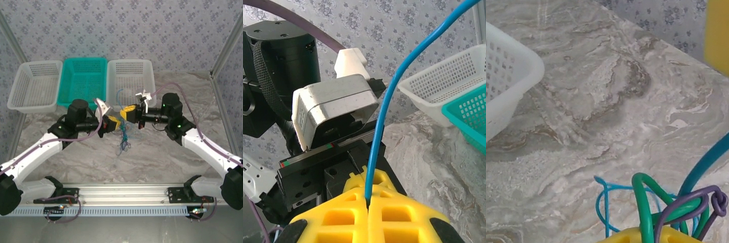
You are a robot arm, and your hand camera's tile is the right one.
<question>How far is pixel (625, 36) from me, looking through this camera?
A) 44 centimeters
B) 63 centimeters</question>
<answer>B)</answer>
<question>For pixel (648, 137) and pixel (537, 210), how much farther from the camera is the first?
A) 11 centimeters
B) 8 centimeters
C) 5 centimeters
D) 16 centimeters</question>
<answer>A)</answer>
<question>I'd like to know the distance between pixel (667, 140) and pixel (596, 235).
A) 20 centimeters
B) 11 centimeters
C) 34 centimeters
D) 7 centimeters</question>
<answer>A)</answer>
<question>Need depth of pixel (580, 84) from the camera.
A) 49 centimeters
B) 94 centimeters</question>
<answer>A)</answer>
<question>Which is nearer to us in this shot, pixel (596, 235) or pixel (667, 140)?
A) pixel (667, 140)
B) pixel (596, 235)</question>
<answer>B)</answer>
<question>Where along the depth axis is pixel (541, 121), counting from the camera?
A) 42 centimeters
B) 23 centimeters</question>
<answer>A)</answer>
